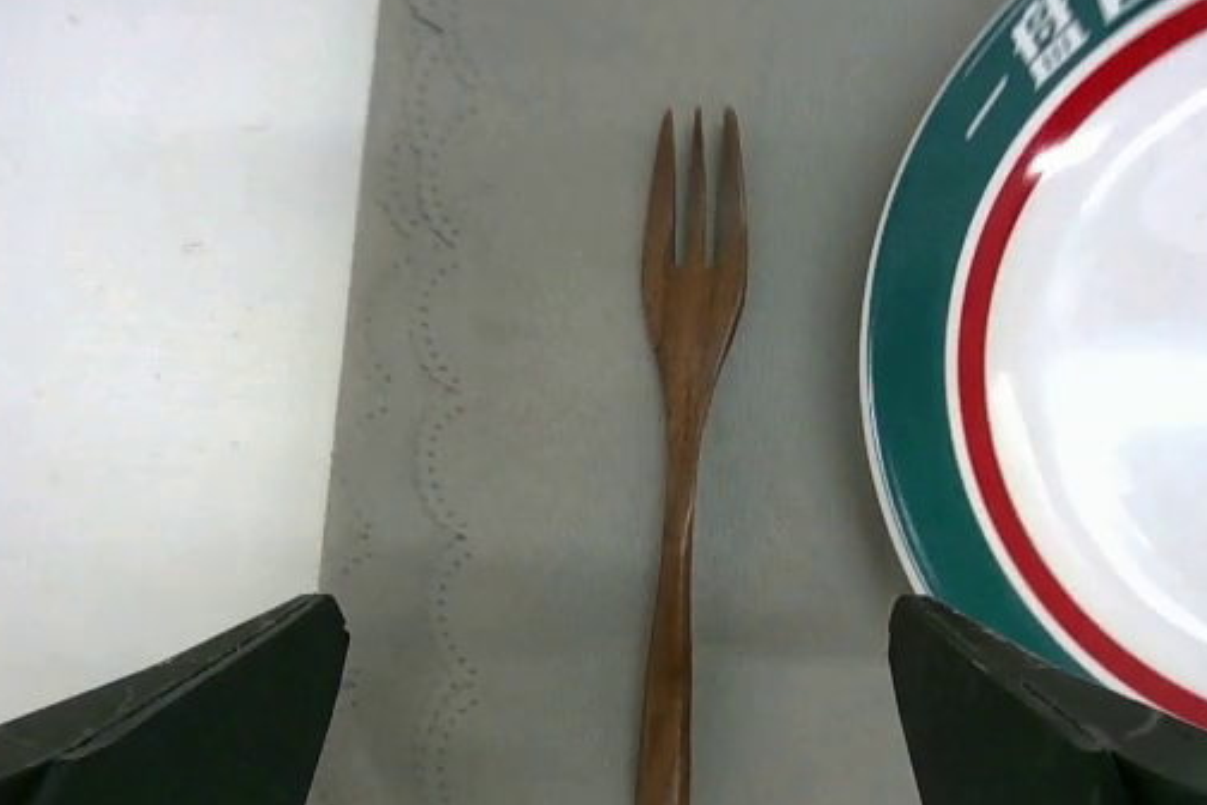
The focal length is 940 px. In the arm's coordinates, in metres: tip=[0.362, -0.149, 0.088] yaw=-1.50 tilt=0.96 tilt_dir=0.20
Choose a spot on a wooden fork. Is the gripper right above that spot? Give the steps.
Wooden fork: at (693, 293)
Where the gripper would land: (690, 599)
Error right in the image ≈ 0.002 m
Error up in the image ≈ 0.068 m
Image right, in the arm's axes = (cos(yaw), sin(yaw)) = (cos(-1.50), sin(-1.50)) = (0.071, -0.997)
Image up, in the arm's axes = (-sin(yaw), cos(yaw)) = (0.997, 0.071)
Move = error right × image right + error up × image up = 0.002 × (0.071, -0.997) + 0.068 × (0.997, 0.071) = (0.068, 0.003) m
New position = tip + move = (0.362, -0.149) + (0.068, 0.003) = (0.430, -0.146) m
Length of the move = √(0.068² + 0.003²) = 0.068 m
Lined up (within 0.02 m)? 0.068 ≥ 0.02, so no
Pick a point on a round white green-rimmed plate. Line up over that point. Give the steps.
Round white green-rimmed plate: at (1145, 319)
Where the gripper would land: (690, 599)
Error right in the image ≈ 0.096 m
Error up in the image ≈ 0.057 m
Image right, in the arm's axes = (cos(yaw), sin(yaw)) = (cos(-1.50), sin(-1.50)) = (0.071, -0.997)
Image up, in the arm's axes = (-sin(yaw), cos(yaw)) = (0.997, 0.071)
Move = error right × image right + error up × image up = 0.096 × (0.071, -0.997) + 0.057 × (0.997, 0.071) = (0.064, -0.092) m
New position = tip + move = (0.362, -0.149) + (0.064, -0.092) = (0.426, -0.241) m
Length of the move = √(0.064² + (-0.092)²) = 0.112 m
Lined up before moving (within 0.02 m)? 0.112 ≥ 0.02, so no
